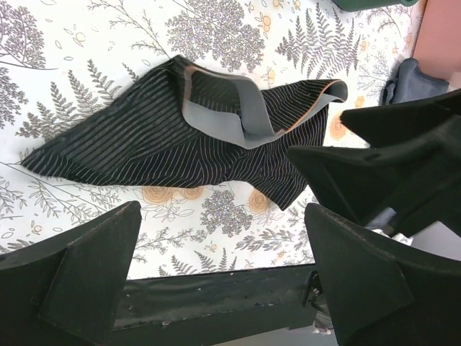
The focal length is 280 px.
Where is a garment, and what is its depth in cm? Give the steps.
Location: (140, 140)
Edges: (177, 186), (193, 64)
Size in the image = √((193 - 177)² + (186 - 64)²) = 123 px
True size ≈ 11.9 cm
Distance from the camera = focal length · true size / size in the image = 280 · 11.9 / 123 = 27.1 cm
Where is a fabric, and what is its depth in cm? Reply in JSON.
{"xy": [412, 86], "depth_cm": 46.6}
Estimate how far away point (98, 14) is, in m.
0.245
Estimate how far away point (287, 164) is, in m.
0.378
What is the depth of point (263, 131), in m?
0.303
